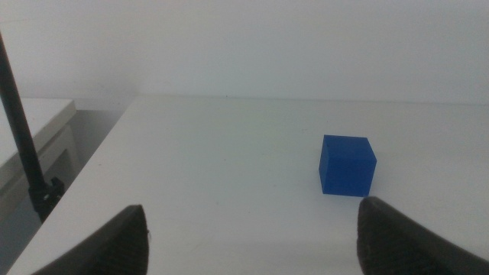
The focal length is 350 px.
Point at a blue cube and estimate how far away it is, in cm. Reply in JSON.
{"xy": [348, 166], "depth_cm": 36.7}
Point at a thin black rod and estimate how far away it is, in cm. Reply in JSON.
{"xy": [27, 153], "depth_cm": 39.7}
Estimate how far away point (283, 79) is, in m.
0.608
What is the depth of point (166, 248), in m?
0.323
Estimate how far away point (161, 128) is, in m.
0.525
